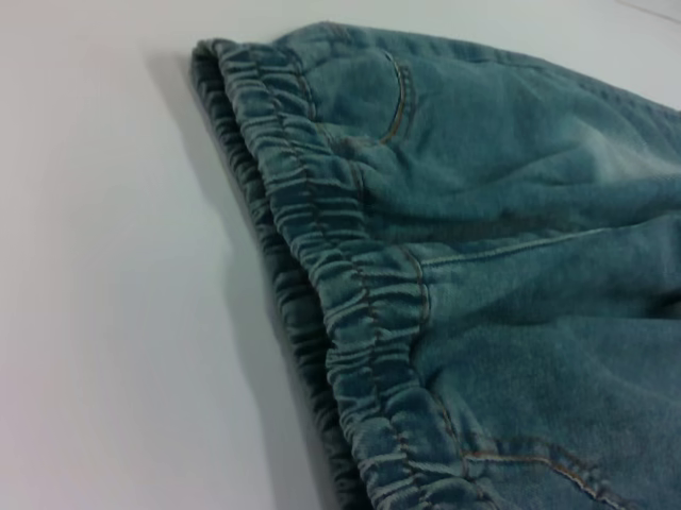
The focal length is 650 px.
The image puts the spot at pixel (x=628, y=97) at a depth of 530 millimeters.
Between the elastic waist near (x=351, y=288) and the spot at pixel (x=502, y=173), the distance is 156 millimeters.
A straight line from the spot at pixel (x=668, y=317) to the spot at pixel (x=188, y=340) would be 255 millimeters long.
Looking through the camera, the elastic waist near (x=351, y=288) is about 232 millimeters away.
